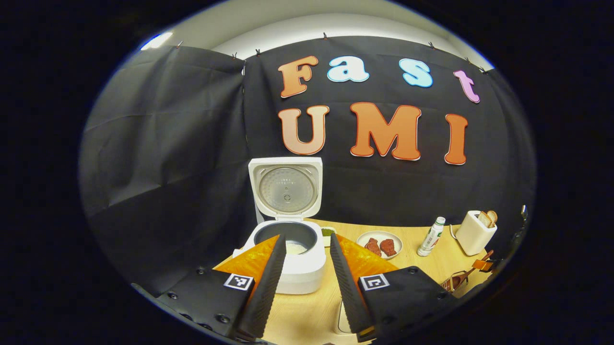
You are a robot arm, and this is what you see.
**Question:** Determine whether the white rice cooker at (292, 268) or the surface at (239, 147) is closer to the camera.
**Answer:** white rice cooker at (292, 268)

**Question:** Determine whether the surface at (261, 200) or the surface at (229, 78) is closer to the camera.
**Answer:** surface at (261, 200)

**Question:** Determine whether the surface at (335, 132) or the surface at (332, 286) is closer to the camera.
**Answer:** surface at (332, 286)

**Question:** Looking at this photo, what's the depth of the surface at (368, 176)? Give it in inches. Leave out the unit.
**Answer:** 29.0

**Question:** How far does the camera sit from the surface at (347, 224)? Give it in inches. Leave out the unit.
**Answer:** 30.5

